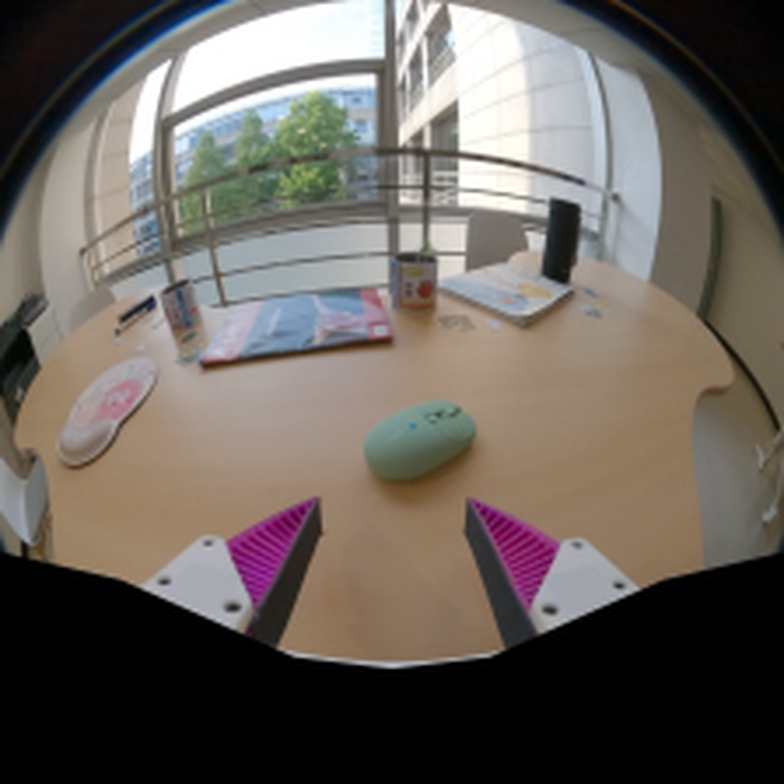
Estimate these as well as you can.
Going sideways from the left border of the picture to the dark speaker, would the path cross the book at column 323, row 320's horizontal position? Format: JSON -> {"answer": "yes"}
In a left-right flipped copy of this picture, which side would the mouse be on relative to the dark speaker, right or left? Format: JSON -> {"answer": "right"}
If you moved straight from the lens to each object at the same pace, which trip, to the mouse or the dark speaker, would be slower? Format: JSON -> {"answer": "the dark speaker"}
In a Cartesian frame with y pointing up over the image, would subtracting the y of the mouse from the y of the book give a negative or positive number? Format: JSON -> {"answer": "positive"}
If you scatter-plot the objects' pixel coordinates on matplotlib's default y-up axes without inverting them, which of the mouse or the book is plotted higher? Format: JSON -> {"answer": "the mouse"}
